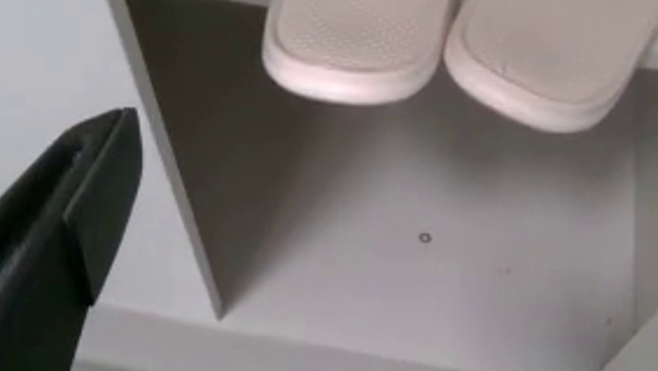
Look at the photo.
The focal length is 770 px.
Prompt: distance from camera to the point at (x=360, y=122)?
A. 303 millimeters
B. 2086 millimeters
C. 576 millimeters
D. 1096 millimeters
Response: C

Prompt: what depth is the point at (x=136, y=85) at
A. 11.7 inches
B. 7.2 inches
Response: A

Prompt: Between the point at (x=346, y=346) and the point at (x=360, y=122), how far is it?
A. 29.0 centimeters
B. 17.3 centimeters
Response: B

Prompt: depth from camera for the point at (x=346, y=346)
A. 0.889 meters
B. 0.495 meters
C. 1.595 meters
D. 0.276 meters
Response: B

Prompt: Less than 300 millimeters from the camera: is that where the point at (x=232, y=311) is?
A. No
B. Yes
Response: A

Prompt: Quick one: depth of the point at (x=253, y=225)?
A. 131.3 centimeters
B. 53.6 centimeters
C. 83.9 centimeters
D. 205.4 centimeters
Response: B

